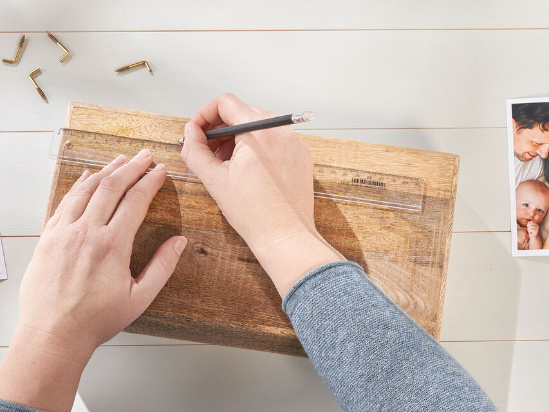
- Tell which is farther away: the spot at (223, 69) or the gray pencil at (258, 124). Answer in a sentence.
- In terms of distance to the camera, between the spot at (223, 69) and the gray pencil at (258, 124) the larger belongs to the spot at (223, 69).
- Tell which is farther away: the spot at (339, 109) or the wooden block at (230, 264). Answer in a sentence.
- In terms of distance to the camera, between the spot at (339, 109) and the wooden block at (230, 264) the larger belongs to the spot at (339, 109).
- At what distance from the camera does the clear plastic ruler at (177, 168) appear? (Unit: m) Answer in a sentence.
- The estimated depth of the clear plastic ruler at (177, 168) from the camera is 0.463 metres.
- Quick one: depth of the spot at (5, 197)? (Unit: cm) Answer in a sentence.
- The distance from the camera to the spot at (5, 197) is 53.1 centimetres.
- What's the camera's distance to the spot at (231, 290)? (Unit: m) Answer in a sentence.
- In this image, the depth of the spot at (231, 290) is roughly 0.444 metres.
